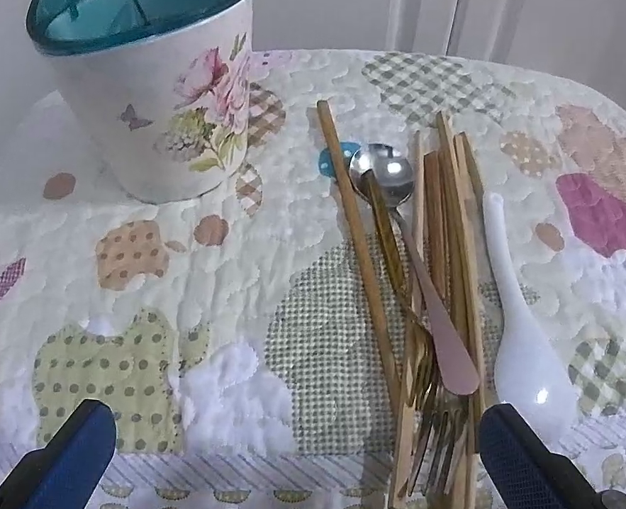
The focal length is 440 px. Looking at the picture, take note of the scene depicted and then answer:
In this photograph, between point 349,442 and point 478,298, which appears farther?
point 478,298

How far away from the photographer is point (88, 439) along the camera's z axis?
0.090 meters

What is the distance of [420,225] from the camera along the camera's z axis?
9.52 inches

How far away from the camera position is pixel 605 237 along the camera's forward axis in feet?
0.823

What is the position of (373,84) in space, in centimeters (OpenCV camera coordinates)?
(4.9, -13.7, 33.2)

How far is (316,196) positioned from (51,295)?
0.542 feet

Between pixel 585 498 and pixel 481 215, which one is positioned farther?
pixel 481 215

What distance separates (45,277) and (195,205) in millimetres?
101

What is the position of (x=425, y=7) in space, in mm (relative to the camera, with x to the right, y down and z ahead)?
(163, -359, 546)

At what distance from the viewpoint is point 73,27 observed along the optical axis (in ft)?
0.671

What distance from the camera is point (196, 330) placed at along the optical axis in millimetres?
204

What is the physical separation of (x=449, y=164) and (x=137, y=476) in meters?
0.250

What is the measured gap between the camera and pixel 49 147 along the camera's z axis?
29.2 centimetres

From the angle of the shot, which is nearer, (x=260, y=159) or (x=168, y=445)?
(x=168, y=445)

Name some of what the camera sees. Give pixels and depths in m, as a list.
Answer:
- floral holder [176,110]: 0.198 m
- pink-handled spoon [417,252]: 0.227 m
- wooden chopsticks [452,281]: 0.219 m

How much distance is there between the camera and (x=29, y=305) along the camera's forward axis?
0.689ft

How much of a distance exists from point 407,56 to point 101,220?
29.1 cm

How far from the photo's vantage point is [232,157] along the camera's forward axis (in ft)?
0.843
